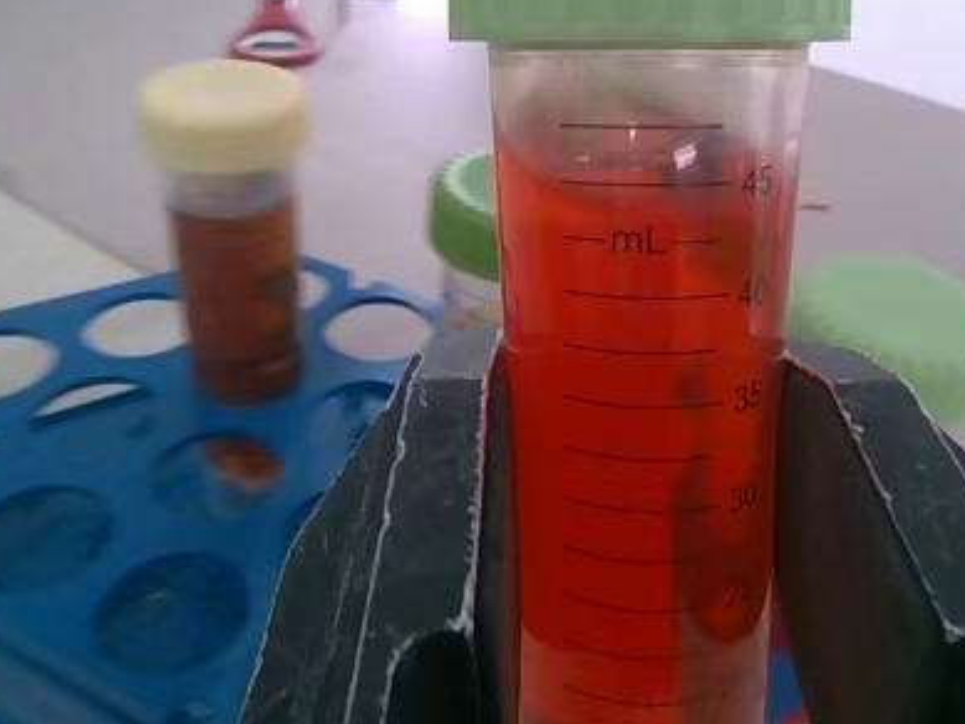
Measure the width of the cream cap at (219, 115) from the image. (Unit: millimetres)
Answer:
32 mm
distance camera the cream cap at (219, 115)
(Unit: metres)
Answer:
0.194 m
